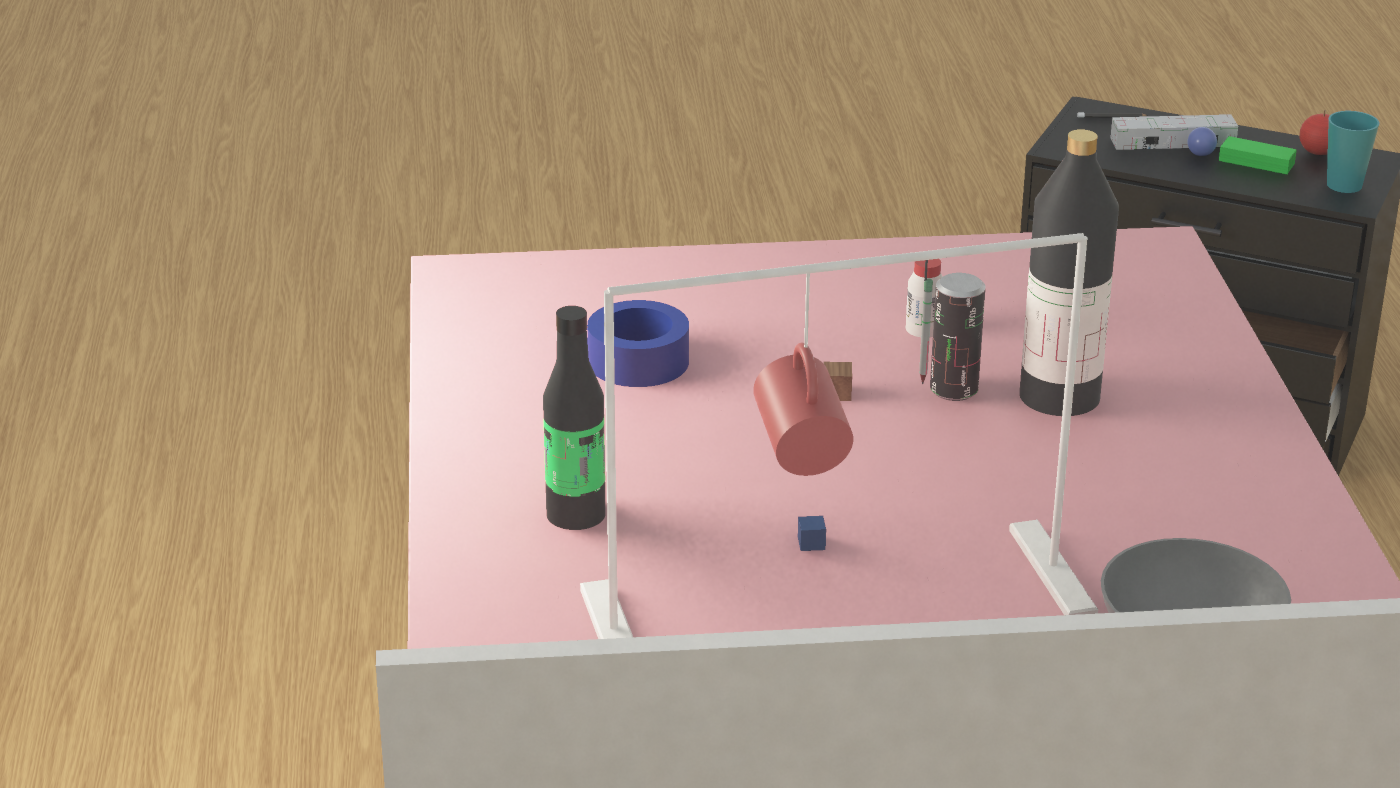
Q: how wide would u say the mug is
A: 0.07 m
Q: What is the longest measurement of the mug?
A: 0.11 m
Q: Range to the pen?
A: 2.29 m
